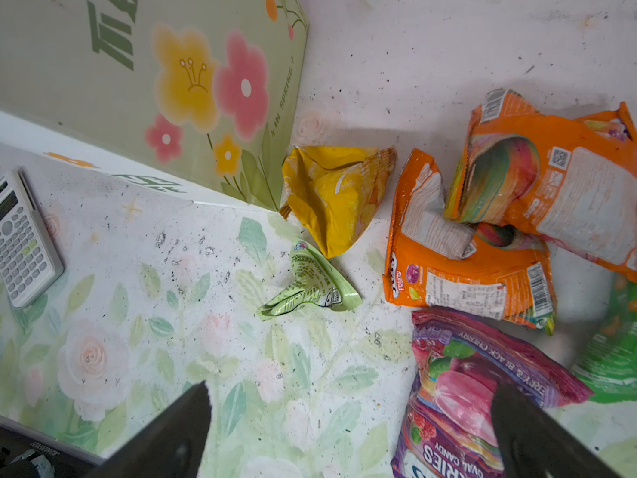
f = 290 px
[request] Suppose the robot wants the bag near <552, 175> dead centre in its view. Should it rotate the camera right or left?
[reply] Right.
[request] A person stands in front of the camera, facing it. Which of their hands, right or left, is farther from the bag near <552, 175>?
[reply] Right.
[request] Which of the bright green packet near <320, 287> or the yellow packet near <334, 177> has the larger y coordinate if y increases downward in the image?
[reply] The bright green packet.
